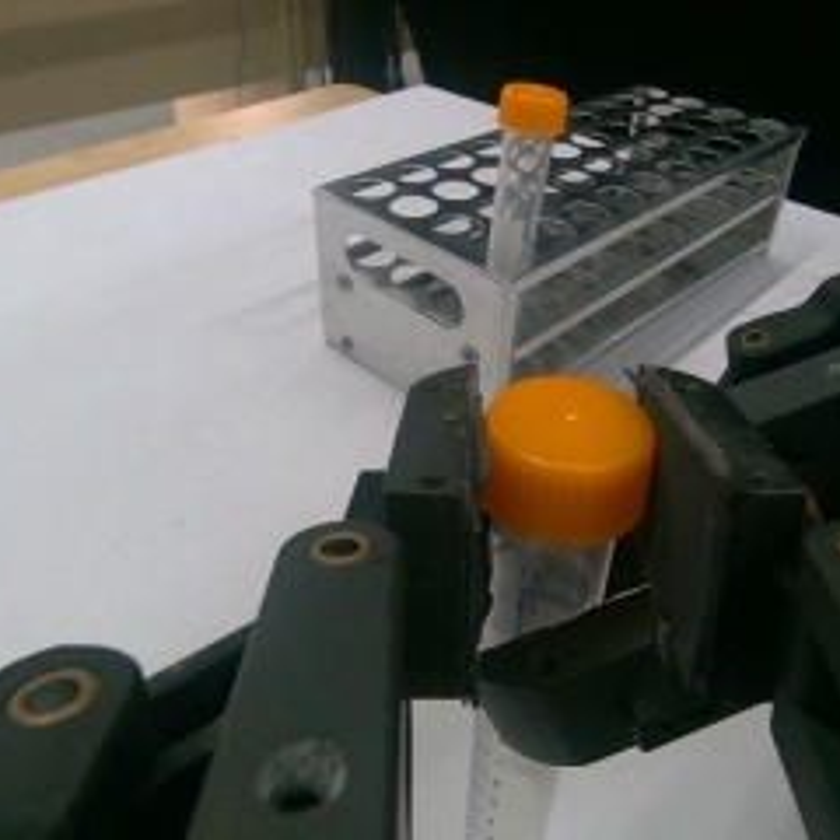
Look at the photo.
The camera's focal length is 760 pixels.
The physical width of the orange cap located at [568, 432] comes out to 0.020 m.
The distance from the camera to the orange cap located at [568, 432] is 0.097 m.
